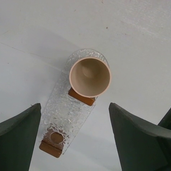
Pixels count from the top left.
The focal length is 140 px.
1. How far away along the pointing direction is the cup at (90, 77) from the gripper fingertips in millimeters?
~170 mm.
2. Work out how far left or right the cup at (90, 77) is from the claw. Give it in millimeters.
Right 38 mm.
